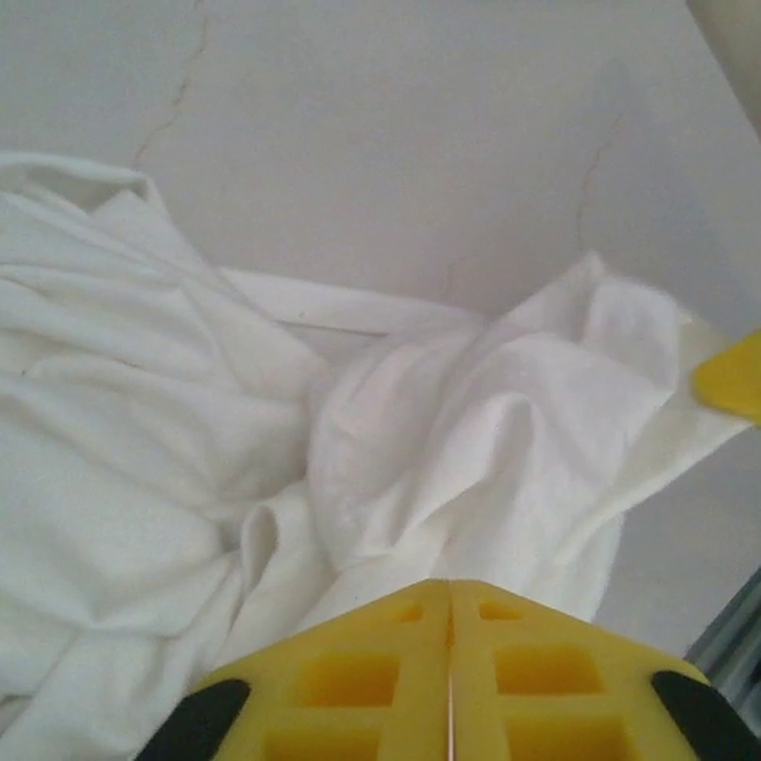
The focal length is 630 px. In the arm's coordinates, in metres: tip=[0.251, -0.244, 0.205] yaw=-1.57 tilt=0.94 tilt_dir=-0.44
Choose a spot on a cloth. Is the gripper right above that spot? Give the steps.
Cloth: at (189, 466)
Spot straight below the gripper: (245, 617)
Gap right in the image: about -0.021 m
Gap up in the image: about 0.052 m
Image right, in the arm's axes = (cos(yaw), sin(yaw)) = (cos(-1.57), sin(-1.57)) = (0.001, -1.000)
Image up, in the arm's axes = (-sin(yaw), cos(yaw)) = (1.000, 0.001)
Move = gap right * image right + gap up * image up = -0.021 * (0.001, -1.000) + 0.052 * (1.000, 0.001) = (0.052, 0.021) m
Target = tip + move = (0.251, -0.244) + (0.052, 0.021) = (0.303, -0.223) m
Distance to move = sqrt(0.052^2 + 0.021^2) = 0.056 m
Lined up (within 0.02 m)? 0.056 >= 0.02, so no
